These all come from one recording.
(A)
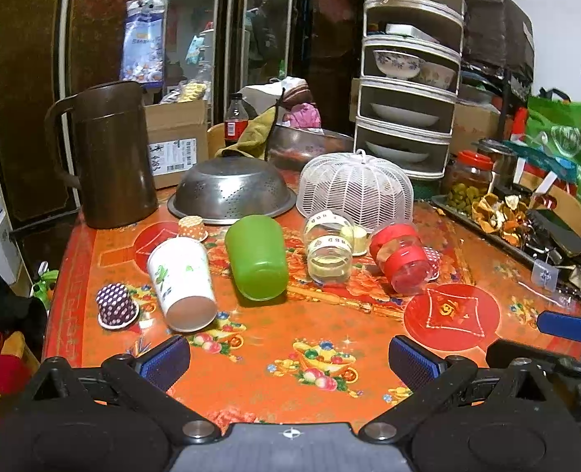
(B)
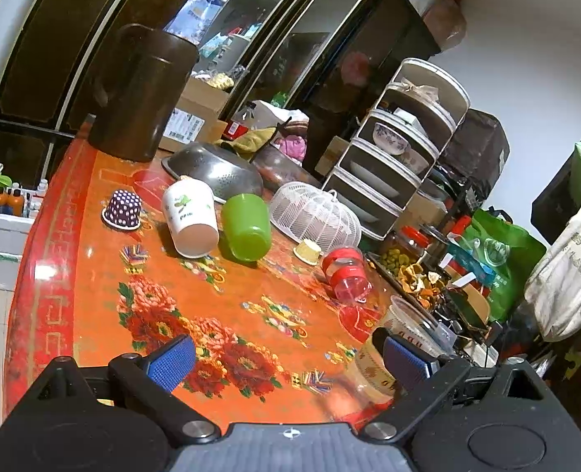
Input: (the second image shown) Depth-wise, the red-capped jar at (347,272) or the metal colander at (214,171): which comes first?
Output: The red-capped jar is closer to the camera.
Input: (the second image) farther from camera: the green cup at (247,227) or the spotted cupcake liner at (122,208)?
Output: The green cup.
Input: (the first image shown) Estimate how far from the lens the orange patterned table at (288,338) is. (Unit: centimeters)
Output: It's about 30cm away.
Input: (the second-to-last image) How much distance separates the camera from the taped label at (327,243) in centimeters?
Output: Roughly 36cm from the viewpoint.
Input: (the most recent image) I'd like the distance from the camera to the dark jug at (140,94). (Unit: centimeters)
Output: Maybe 49cm.
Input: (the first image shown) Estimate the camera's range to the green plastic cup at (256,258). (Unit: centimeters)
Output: About 32cm from the camera.
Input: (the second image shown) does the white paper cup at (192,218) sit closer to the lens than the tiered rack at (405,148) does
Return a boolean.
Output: true
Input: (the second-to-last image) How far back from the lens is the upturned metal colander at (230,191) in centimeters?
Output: The upturned metal colander at (230,191) sits about 53cm away.
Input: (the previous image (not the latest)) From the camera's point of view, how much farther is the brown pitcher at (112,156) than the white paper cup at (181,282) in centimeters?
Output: Estimated 18cm.
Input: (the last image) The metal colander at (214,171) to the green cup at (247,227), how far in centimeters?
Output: 25cm
